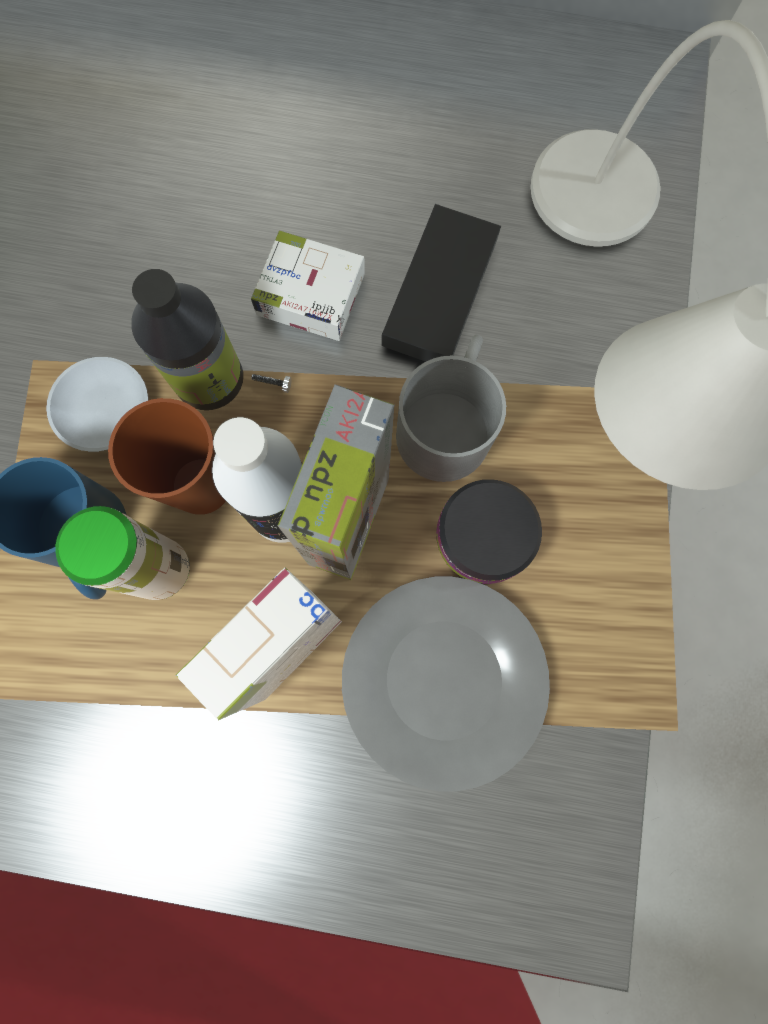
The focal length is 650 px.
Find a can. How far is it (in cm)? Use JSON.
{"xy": [120, 555], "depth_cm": 42.4}
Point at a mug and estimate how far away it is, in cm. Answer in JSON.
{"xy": [449, 415], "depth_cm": 58.4}
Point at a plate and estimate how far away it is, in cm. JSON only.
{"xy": [445, 684], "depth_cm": 53.6}
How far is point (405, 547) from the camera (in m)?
0.563
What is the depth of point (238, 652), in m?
0.381
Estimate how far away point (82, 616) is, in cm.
54.7
